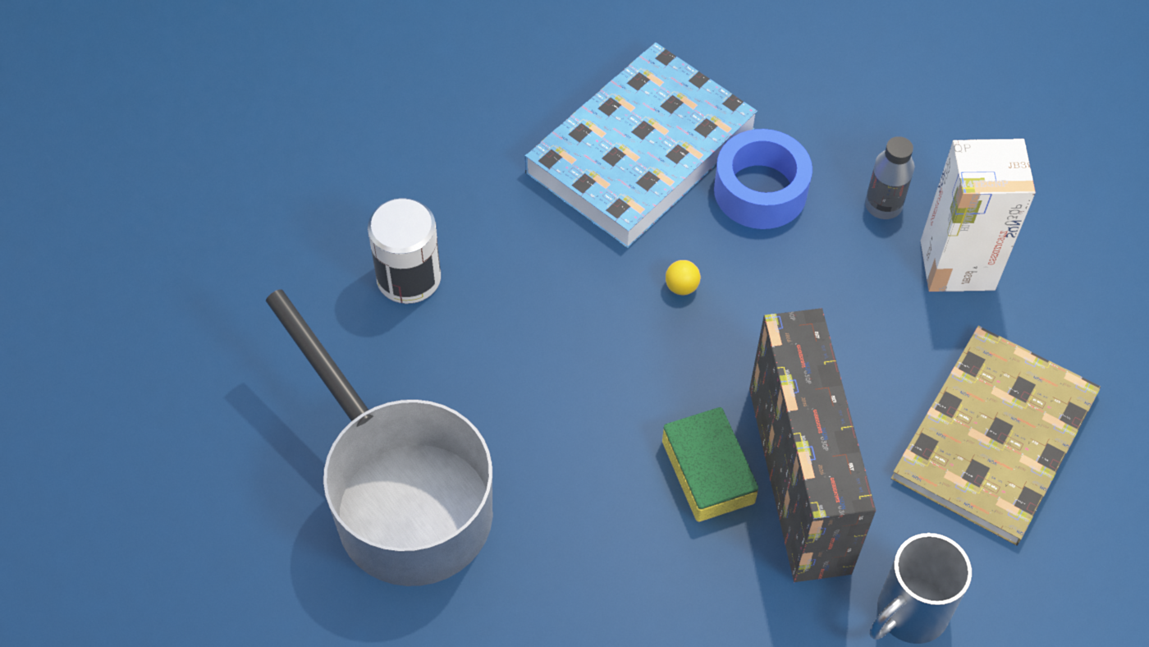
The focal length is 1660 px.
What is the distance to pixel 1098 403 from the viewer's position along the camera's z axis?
1.834 meters

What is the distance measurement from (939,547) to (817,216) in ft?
1.562

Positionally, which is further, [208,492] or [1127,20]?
[1127,20]

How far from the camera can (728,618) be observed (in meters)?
1.699

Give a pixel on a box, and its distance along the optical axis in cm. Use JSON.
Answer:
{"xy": [810, 446], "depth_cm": 162.7}

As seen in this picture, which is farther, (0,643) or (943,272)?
(943,272)

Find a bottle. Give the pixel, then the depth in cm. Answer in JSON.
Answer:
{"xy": [890, 179], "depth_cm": 189.8}

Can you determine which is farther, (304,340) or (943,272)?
(943,272)

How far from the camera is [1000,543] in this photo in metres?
1.745

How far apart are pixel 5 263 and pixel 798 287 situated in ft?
3.010

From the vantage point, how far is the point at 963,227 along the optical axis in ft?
5.908

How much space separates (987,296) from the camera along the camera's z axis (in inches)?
75.06

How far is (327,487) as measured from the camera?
166.8 centimetres

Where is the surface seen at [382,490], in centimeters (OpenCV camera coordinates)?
(-20.5, 17.8, 176.8)

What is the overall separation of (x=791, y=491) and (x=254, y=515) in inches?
22.24

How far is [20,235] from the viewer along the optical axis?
1942mm

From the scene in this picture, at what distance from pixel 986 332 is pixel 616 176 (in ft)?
1.510

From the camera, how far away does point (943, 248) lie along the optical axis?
1.836 metres

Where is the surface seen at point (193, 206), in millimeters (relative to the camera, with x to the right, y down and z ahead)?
(-451, -138, 1965)
